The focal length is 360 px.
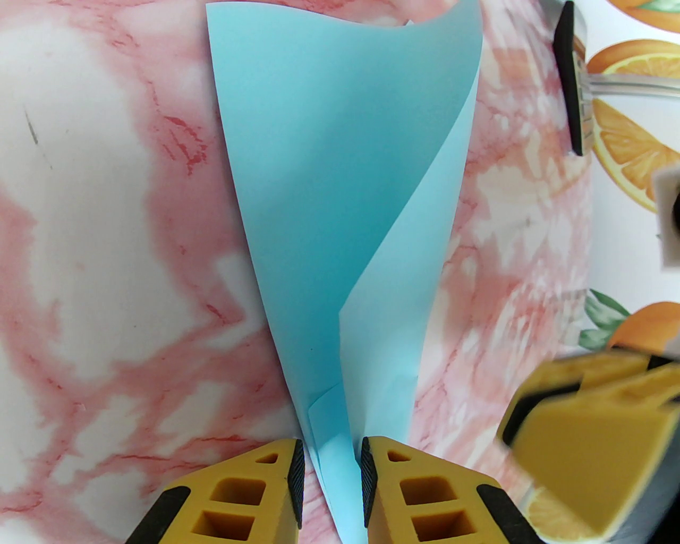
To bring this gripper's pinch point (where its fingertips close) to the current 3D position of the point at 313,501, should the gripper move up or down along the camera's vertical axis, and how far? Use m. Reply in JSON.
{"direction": "down", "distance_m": 0.031}

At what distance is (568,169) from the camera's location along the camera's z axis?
28.6 cm

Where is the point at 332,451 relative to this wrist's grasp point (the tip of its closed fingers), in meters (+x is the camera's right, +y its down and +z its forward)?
(0.006, 0.009, 0.009)

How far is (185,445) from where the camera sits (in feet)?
0.234

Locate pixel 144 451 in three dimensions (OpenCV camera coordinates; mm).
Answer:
(-41, 40, 65)

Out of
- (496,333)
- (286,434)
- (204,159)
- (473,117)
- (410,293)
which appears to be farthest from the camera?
(496,333)

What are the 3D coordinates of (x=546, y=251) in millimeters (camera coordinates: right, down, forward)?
(167, -17, 237)

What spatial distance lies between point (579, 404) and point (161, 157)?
0.330ft

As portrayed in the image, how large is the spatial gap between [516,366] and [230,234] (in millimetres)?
224

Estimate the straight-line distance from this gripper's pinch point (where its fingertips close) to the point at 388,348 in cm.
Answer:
3.8

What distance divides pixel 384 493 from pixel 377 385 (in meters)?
0.050

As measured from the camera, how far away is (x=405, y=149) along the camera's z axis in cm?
10.4

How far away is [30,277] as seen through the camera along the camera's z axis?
47 mm

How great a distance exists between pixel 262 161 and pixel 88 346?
0.174ft

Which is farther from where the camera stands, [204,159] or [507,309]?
[507,309]

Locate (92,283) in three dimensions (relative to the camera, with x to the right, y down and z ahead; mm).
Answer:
(-44, 2, 56)

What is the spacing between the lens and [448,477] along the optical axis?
0.215ft

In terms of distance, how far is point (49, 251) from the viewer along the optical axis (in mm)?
49

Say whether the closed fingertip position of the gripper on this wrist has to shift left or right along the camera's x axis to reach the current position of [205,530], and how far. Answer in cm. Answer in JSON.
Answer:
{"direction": "left", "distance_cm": 2.0}

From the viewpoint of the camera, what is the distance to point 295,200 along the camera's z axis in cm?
8.2

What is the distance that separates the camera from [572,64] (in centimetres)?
24.9

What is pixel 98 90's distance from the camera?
5.0 centimetres

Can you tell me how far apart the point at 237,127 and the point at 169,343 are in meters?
0.047

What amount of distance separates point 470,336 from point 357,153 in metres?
0.106

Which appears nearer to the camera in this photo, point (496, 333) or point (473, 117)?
point (473, 117)

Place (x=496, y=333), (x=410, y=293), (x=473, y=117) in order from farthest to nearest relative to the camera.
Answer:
(x=496, y=333) → (x=473, y=117) → (x=410, y=293)
